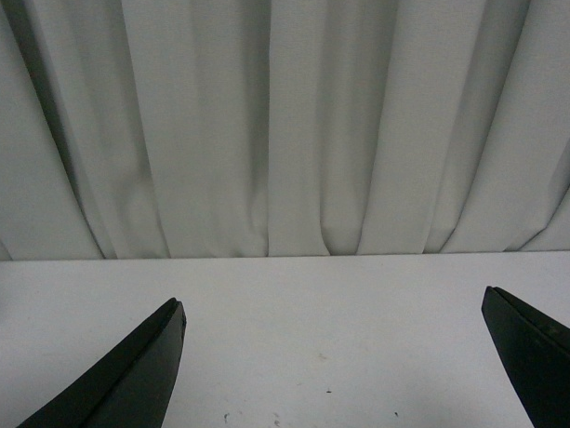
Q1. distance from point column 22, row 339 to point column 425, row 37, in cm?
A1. 53.8 centimeters

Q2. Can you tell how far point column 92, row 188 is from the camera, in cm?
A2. 45.7 centimeters

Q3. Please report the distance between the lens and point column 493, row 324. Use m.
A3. 0.096 meters

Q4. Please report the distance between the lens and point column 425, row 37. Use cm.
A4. 35.3 centimeters

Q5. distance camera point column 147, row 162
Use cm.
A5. 44.9 centimeters

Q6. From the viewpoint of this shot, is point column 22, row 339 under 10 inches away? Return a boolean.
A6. false

